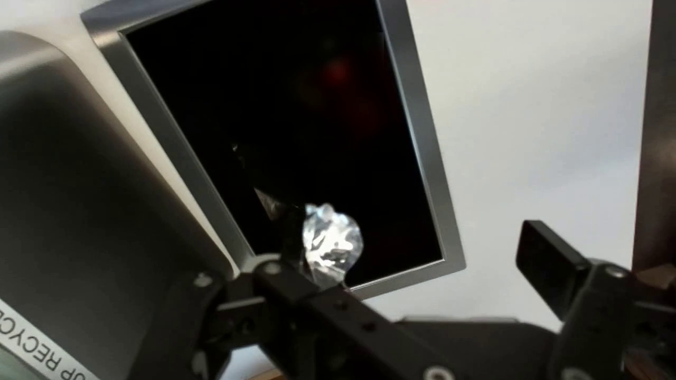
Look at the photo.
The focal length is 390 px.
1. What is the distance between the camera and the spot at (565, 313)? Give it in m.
0.13
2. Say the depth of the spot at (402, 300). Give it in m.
0.36
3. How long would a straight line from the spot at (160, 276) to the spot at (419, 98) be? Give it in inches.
8
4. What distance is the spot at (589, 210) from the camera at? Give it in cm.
32
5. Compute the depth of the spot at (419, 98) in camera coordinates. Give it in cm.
26
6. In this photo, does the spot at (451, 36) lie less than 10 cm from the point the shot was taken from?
no
